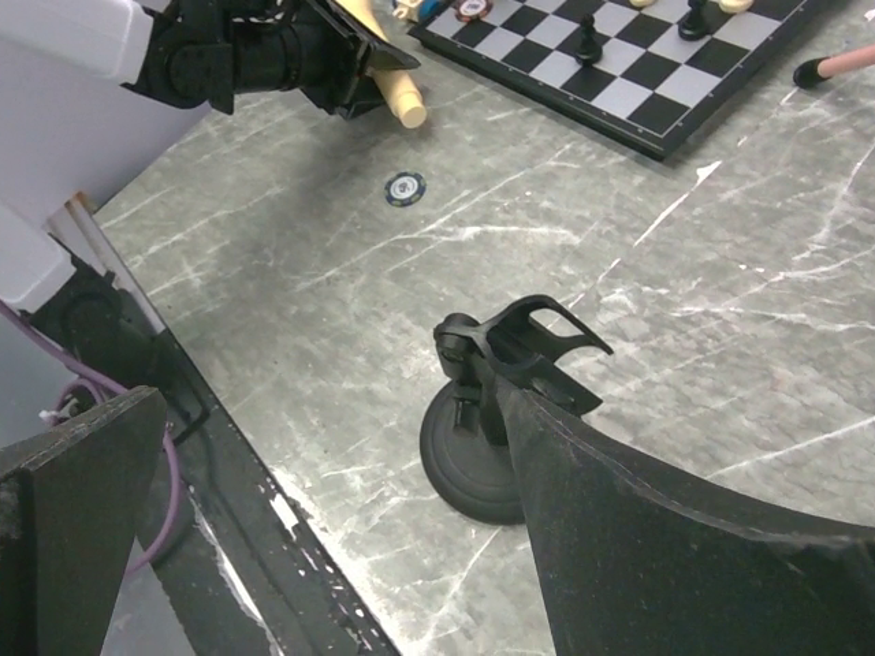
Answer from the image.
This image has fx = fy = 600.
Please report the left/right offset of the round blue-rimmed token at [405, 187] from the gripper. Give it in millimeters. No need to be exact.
Right by 53 mm
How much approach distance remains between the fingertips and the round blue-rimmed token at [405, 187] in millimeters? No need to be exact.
About 382 mm
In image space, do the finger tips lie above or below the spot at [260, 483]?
Above
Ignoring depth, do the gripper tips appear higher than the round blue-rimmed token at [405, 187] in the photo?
No
